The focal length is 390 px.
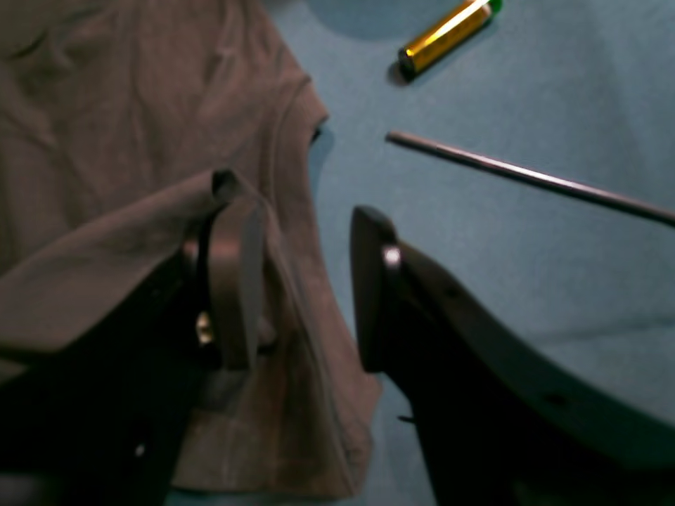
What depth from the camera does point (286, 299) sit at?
0.17 metres

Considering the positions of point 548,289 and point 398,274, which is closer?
point 398,274

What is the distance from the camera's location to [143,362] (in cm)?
6.5

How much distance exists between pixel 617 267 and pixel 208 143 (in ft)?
0.66

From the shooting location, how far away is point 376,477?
0.590 feet

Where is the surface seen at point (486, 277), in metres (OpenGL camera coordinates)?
(0.069, -0.012, -0.186)

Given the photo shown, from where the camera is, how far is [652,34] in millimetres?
191

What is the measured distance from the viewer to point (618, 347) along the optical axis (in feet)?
0.59

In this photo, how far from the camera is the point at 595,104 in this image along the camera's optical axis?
0.623 ft

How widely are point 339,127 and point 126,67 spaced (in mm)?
129

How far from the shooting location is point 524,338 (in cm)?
18.3

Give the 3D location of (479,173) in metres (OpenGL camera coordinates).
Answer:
(0.067, 0.038, -0.190)

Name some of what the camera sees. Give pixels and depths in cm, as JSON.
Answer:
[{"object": "hex key", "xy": [555, 186], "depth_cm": 18.8}, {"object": "battery", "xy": [446, 32], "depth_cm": 18.6}]

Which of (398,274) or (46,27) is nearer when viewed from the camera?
(398,274)

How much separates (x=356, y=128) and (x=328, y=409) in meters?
0.14

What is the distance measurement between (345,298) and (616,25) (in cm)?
18.2

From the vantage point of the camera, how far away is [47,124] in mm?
209
